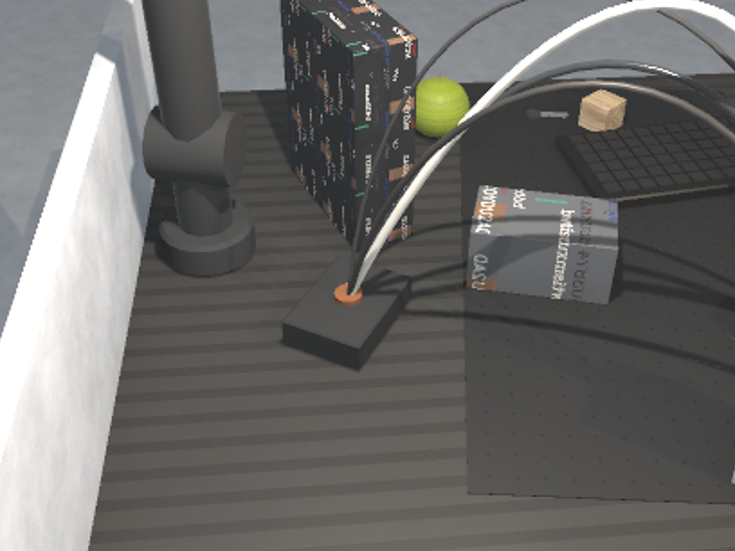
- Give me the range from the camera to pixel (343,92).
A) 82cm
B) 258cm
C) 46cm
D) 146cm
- A
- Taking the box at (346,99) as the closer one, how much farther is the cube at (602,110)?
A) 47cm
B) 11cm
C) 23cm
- C
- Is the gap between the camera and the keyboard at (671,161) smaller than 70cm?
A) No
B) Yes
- A
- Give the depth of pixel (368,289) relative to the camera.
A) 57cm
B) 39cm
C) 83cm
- C
